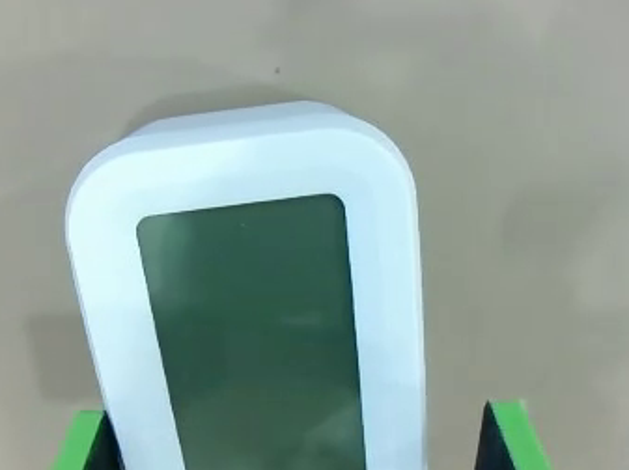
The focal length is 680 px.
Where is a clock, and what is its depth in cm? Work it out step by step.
Position in the image: (254, 366)
Edge pixels: (101, 393), (422, 356)
Span in pixels = sqrt((422 - 101)^2 + (393 - 356)^2) = 323 px
True span ≈ 6.8 cm
Depth = focal length * true span / span in pixels = 680 * 6.8 / 323 = 14.3 cm
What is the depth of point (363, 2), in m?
0.164
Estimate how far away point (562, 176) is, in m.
0.180
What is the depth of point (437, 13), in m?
0.165
